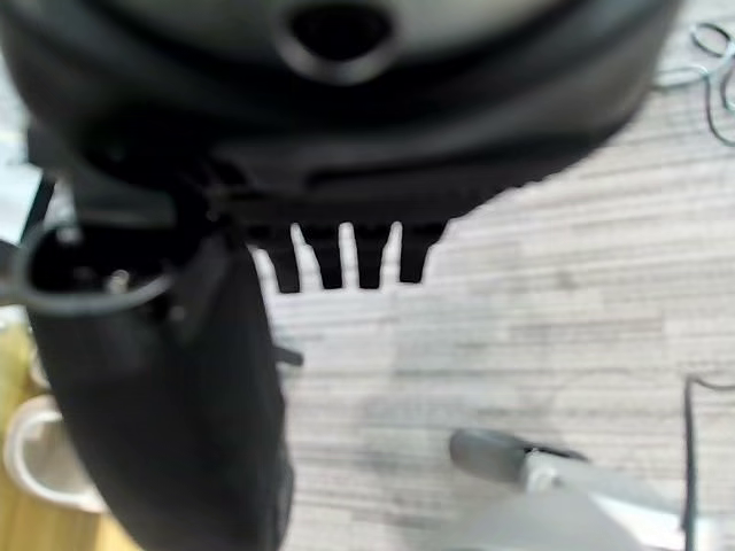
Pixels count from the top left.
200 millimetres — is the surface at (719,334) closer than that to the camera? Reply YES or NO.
NO
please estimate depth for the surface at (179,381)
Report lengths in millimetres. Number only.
64
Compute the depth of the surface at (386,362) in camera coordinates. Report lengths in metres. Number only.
0.603
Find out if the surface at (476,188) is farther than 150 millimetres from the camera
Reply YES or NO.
NO
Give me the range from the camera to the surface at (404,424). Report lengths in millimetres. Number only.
565
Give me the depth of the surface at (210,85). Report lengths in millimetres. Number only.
43
